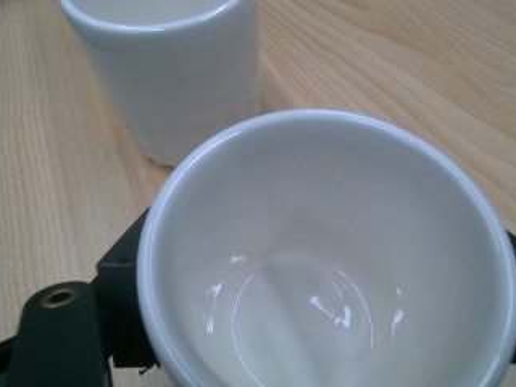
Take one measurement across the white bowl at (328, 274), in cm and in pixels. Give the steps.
Physical size ≈ 7.1 cm
Opposite edges: (139, 249), (510, 246)
Size in the image = √((510 - 139)² + (249 - 246)²) = 371 px
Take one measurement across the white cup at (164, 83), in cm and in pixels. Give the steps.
Physical size ≈ 5.5 cm
Opposite edges: (102, 83), (258, 83)
Size in the image = 258 - 102 = 156 px
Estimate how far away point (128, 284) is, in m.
0.067
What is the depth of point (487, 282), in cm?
6.7
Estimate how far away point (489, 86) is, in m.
0.185
